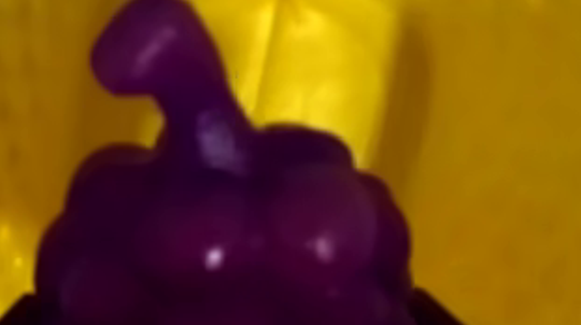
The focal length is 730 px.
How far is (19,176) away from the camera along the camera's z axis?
209 mm

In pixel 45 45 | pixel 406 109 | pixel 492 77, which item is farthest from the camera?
pixel 406 109

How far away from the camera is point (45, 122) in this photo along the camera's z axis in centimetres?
21.8

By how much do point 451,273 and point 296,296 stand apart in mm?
159

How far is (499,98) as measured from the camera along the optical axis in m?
0.23

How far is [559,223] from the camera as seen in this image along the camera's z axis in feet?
0.68

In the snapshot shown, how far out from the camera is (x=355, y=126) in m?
0.27

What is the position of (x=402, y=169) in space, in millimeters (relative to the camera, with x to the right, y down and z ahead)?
(43, 3, 274)

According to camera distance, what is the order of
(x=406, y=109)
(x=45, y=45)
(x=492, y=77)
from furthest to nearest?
(x=406, y=109)
(x=492, y=77)
(x=45, y=45)

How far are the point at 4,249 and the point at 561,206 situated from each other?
168 mm

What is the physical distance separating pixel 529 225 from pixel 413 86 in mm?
75

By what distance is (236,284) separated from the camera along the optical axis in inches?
4.02

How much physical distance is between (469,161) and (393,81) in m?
0.04

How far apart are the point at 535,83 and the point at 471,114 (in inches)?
1.46

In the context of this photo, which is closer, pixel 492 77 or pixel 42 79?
pixel 42 79

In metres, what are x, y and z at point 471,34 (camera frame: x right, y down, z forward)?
(0.061, -0.042, 0.235)

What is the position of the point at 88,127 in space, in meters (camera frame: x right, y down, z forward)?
(-0.071, -0.012, 0.248)

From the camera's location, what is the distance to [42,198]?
0.23 m

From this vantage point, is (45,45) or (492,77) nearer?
(45,45)

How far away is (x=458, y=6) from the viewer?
232mm

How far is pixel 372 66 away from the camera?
0.877 ft

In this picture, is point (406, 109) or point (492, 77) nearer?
point (492, 77)

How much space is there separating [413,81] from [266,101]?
0.183 ft
